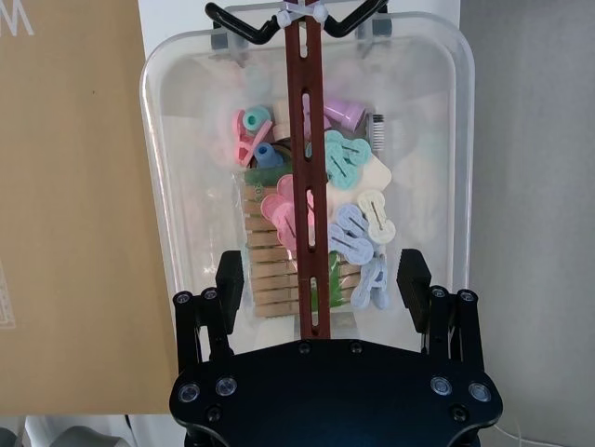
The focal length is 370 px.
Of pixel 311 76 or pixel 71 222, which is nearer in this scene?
pixel 311 76

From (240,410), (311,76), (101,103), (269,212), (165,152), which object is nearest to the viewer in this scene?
(240,410)

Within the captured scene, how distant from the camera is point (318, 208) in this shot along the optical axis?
0.657 feet

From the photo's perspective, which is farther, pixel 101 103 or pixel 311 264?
pixel 101 103

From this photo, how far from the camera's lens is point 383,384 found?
11.0cm

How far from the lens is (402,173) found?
1.206 ft

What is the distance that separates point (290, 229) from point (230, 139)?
0.356ft

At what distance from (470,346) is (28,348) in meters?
0.547

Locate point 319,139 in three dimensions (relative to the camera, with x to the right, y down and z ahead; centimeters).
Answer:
(1.2, -4.4, 19.0)

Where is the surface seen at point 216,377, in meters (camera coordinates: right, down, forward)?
(-0.025, 0.048, 0.113)

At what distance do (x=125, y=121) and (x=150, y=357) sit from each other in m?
0.294

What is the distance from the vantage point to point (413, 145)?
36.3 centimetres

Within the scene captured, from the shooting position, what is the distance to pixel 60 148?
416 mm

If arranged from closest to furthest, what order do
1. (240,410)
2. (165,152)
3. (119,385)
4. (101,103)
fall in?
(240,410) → (165,152) → (101,103) → (119,385)

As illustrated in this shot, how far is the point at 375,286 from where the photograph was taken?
36.6cm

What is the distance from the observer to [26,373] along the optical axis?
48.0cm

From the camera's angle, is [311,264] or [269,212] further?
[269,212]

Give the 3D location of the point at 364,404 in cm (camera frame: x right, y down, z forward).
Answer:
(2.0, 5.2, 10.4)

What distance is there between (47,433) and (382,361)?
0.646 m

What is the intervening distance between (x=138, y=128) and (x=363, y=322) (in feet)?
1.076

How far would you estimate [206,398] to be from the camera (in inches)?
4.21

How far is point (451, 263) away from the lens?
0.238 meters

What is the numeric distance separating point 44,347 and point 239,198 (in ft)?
1.141
